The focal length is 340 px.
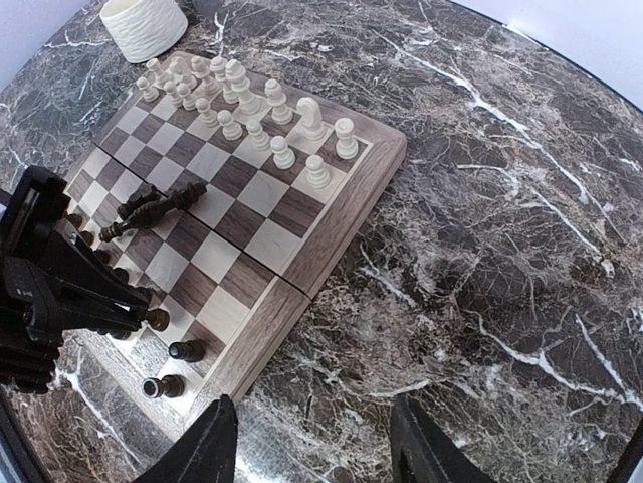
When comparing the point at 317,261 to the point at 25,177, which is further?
the point at 317,261

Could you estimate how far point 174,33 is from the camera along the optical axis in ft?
1.205

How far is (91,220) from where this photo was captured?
0.276 meters

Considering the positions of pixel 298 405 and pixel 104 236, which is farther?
pixel 104 236

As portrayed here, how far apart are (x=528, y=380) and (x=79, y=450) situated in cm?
38.5

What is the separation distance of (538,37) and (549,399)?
1.343ft

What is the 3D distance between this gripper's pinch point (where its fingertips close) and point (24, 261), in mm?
120

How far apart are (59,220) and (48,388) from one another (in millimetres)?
211

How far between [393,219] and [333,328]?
0.304 feet

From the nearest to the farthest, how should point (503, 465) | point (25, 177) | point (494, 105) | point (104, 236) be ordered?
point (25, 177)
point (503, 465)
point (104, 236)
point (494, 105)

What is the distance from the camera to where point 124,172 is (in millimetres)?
287

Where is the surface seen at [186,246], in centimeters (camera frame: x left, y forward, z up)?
(9.5, 24.9, -0.3)

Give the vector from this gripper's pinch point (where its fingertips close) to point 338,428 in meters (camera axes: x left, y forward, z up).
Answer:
(-0.018, 0.120, -0.076)

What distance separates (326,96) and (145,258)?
217 mm

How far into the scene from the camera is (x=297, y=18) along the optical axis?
0.359 m

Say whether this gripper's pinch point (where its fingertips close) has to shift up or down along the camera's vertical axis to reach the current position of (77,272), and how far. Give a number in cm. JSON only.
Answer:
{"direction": "up", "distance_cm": 3.6}

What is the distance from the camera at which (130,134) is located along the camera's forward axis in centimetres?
30.3

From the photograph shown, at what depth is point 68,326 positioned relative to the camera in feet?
0.506

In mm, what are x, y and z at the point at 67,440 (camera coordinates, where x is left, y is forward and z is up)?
(233, 234, -188)

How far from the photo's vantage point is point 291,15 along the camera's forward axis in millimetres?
363

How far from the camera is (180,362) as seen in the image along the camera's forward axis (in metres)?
0.221

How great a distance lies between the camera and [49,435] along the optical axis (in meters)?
0.238

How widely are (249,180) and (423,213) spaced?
0.445ft

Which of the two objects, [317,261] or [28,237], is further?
[317,261]

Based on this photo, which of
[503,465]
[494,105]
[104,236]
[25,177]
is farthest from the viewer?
[494,105]

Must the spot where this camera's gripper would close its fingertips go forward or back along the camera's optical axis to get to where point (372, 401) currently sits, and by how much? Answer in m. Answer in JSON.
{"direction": "forward", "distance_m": 0.123}

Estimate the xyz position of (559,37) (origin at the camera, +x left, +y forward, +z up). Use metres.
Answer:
(-0.303, 0.295, 0.251)
